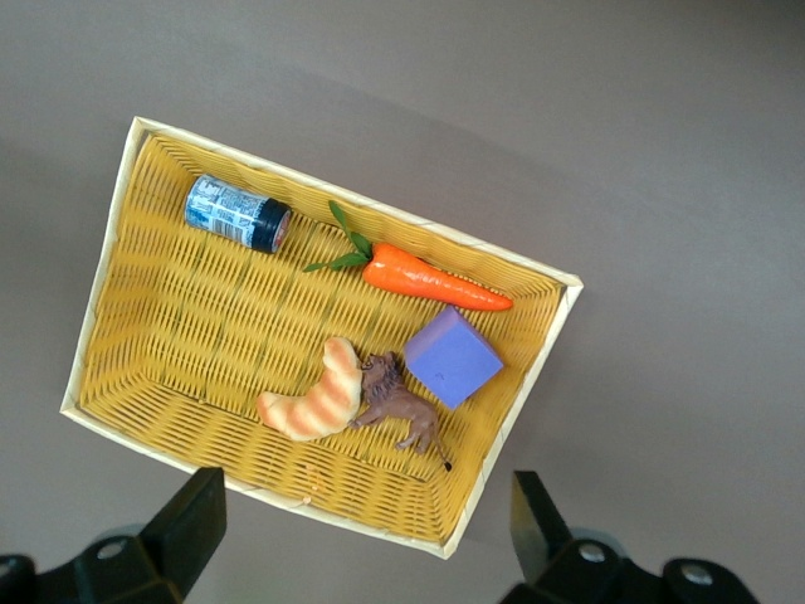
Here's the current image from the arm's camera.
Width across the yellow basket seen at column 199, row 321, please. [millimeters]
About 384 millimeters across.
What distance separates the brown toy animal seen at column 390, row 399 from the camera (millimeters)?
About 467 millimeters from the camera.
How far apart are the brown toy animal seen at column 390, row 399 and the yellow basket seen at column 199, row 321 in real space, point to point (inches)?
Roughly 8.1 inches.
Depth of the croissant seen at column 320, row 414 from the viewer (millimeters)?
About 464 millimeters.
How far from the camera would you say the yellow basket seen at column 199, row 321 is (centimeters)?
About 48.4 centimeters.
